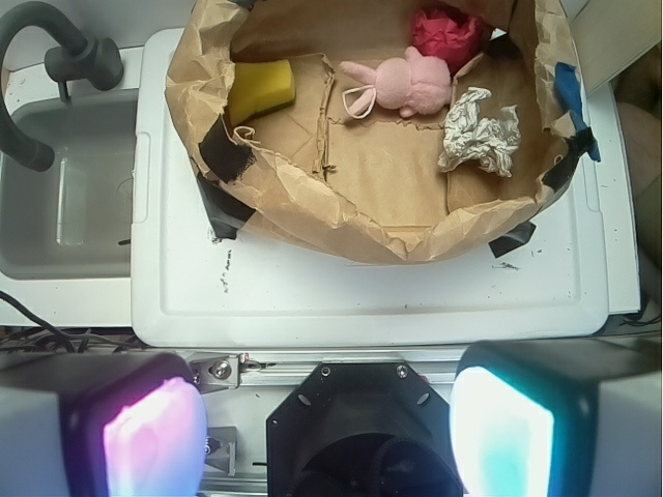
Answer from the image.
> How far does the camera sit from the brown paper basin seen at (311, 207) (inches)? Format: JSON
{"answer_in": 6.7}
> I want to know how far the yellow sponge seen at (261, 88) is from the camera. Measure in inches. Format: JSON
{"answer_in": 10.6}
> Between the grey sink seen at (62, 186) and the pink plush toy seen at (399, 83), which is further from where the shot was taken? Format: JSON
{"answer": "grey sink"}
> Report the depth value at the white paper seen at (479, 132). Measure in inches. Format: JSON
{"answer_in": 9.6}
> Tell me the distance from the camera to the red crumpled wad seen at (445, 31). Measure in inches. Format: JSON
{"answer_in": 9.8}
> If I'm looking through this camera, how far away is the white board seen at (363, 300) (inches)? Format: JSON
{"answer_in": 11.0}
